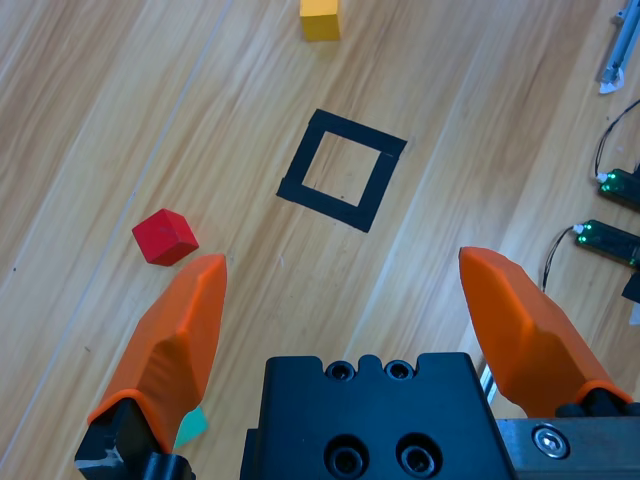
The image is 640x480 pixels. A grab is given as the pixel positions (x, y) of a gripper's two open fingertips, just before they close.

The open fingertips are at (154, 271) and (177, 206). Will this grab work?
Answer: Yes

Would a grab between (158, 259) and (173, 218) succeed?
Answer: No

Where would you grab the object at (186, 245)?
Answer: [[152, 208], [185, 276]]

